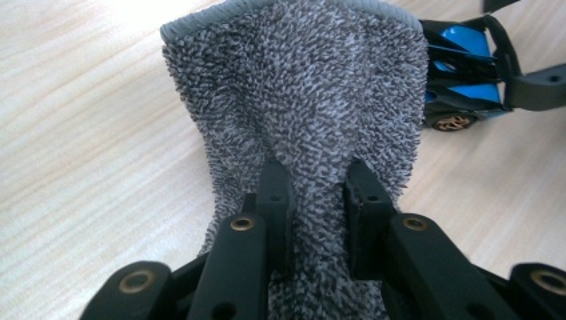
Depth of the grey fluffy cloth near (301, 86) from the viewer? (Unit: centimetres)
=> Around 8.7 cm
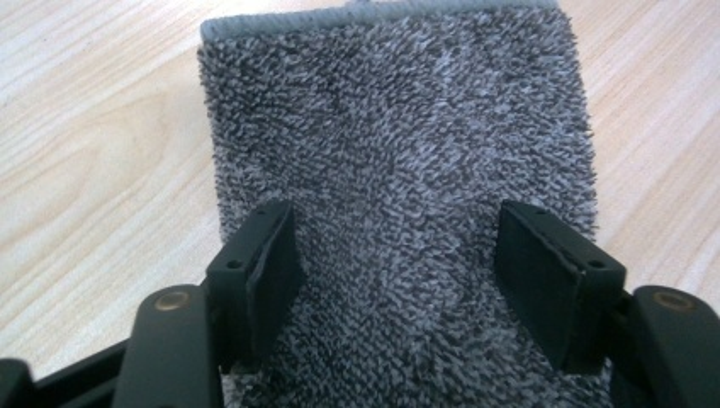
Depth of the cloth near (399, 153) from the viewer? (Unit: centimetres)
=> Around 9.3 cm
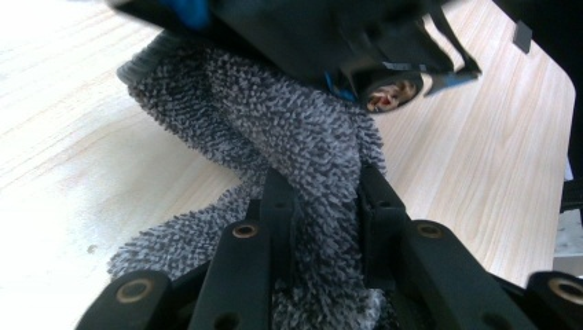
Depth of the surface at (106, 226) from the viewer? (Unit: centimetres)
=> Around 12.1 cm
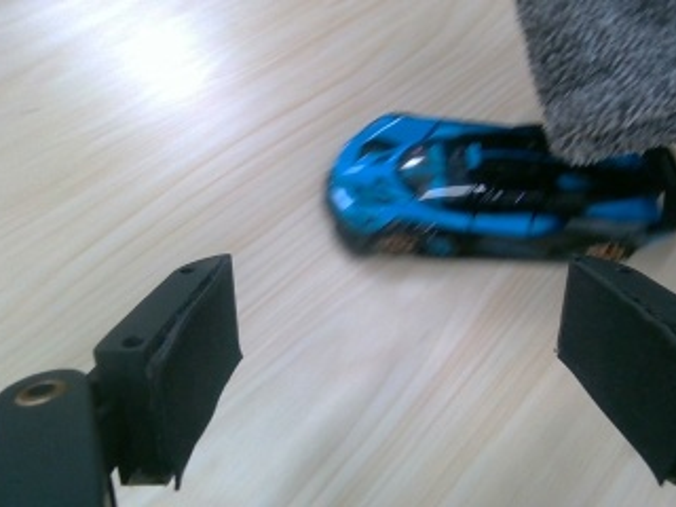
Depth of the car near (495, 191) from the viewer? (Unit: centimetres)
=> Around 18.8 cm
